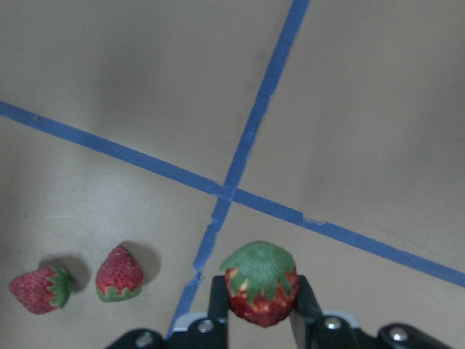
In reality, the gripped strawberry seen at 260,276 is 28 mm wide.
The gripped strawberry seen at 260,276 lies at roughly 125 mm from the camera.
